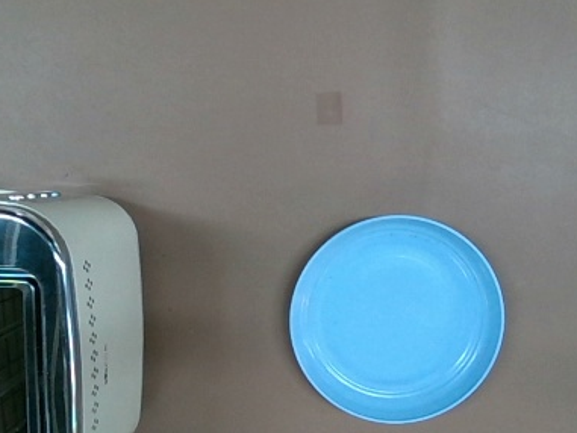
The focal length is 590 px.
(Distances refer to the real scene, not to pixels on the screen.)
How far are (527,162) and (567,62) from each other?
96 mm

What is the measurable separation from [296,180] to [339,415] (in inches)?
9.25

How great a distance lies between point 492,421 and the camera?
1.866ft

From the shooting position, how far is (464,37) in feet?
1.780

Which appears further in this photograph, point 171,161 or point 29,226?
point 171,161

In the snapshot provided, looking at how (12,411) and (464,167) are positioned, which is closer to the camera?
(12,411)

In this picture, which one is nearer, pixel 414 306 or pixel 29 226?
pixel 29 226

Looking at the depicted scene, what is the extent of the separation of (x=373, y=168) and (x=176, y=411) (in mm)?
306

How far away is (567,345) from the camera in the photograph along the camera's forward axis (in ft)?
1.843

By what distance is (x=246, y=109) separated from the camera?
1.808 feet

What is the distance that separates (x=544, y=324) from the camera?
0.561m

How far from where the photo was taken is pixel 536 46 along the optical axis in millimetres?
542

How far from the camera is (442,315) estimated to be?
1.822 ft

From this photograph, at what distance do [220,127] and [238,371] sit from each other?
0.775 ft

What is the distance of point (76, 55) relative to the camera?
21.66 inches

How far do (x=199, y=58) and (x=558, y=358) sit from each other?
1.466ft

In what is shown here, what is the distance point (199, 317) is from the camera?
1.861 ft

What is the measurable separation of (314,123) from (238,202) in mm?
102

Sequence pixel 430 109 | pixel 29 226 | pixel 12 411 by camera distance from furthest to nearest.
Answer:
pixel 430 109 > pixel 12 411 > pixel 29 226

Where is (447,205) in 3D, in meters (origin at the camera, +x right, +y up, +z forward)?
(0.150, 0.010, 0.554)

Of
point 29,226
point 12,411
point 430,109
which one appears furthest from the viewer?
point 430,109

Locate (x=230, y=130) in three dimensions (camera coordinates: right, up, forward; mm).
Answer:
(-54, 79, 553)

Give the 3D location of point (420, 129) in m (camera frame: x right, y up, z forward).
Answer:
(0.122, 0.080, 0.550)
